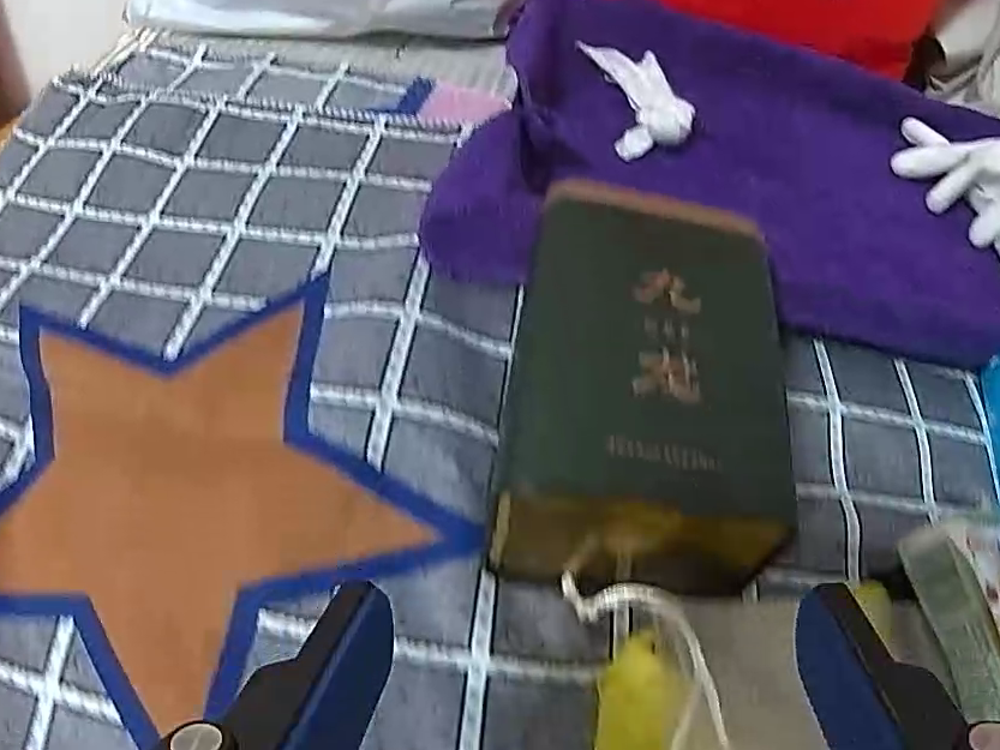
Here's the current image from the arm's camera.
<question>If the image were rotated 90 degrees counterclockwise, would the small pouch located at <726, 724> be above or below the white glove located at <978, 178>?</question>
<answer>below</answer>
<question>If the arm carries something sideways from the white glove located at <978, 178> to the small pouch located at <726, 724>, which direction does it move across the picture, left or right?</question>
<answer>left</answer>
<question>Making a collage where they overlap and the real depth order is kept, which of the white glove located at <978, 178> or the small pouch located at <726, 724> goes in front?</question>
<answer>the small pouch</answer>
